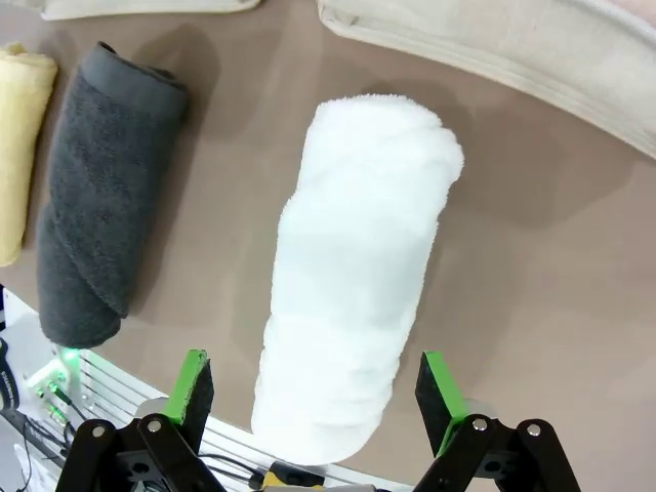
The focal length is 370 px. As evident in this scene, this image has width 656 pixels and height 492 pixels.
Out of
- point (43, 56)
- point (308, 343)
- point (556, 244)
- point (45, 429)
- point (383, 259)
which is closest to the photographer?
point (383, 259)

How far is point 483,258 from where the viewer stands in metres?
0.225

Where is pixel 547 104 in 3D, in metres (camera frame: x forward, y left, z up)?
(0.191, -0.135, 0.093)

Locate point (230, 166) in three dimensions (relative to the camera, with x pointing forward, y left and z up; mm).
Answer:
(244, 67, 59)

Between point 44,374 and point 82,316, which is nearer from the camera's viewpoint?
point 82,316

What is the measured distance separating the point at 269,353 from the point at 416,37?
0.204 meters

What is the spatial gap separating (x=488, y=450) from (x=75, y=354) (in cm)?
64.5

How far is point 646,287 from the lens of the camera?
20.1 cm

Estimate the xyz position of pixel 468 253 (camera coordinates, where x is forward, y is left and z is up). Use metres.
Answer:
(0.226, -0.088, 0.000)

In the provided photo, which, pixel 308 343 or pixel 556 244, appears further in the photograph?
pixel 556 244

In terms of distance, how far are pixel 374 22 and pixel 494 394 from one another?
0.266 metres

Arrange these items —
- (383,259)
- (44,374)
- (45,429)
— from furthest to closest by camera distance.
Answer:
(45,429), (44,374), (383,259)

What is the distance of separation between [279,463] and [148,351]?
11.65 inches

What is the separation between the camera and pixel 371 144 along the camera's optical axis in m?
0.154

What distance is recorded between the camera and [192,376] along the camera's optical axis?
0.111 metres

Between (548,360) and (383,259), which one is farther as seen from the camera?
(548,360)

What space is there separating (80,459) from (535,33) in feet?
0.721

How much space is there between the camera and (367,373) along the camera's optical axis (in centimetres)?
18.7

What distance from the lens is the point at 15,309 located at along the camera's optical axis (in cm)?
51.5

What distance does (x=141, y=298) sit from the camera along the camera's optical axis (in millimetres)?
289

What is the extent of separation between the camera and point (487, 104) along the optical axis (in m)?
0.200

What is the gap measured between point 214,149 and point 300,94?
0.070m

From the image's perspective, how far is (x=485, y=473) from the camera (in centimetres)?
8.9
